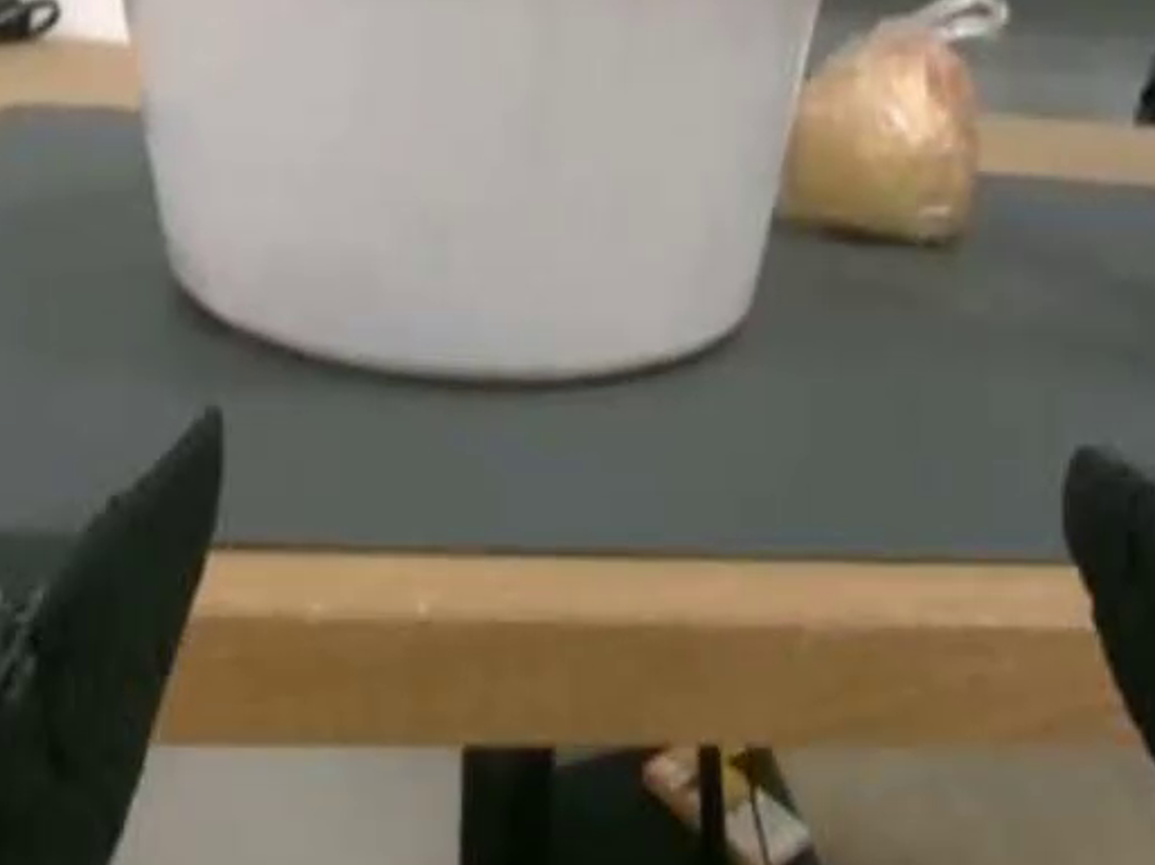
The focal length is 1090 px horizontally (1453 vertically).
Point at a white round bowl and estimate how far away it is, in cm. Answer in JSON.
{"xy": [469, 131], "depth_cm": 26.2}
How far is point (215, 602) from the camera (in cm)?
21.5
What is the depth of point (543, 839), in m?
1.23
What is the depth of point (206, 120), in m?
0.28
